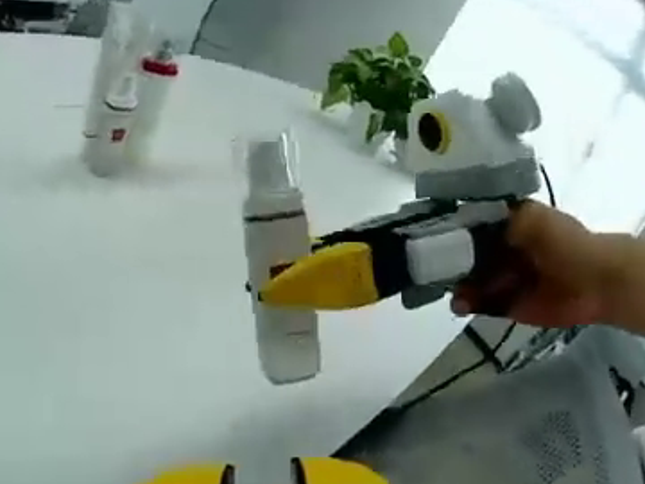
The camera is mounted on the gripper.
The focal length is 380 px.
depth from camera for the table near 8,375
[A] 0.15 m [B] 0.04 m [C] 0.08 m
A
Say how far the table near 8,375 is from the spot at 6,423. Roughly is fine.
0.03 m
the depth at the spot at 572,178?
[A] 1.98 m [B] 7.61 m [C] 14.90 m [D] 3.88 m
A
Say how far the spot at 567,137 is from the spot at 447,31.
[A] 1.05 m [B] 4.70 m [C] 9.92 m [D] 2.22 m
A
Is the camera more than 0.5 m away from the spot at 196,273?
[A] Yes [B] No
B
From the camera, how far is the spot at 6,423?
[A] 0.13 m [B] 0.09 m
A
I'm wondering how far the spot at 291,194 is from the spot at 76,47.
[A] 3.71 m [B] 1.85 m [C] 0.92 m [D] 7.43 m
C
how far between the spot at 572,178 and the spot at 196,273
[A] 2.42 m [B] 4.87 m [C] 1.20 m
A
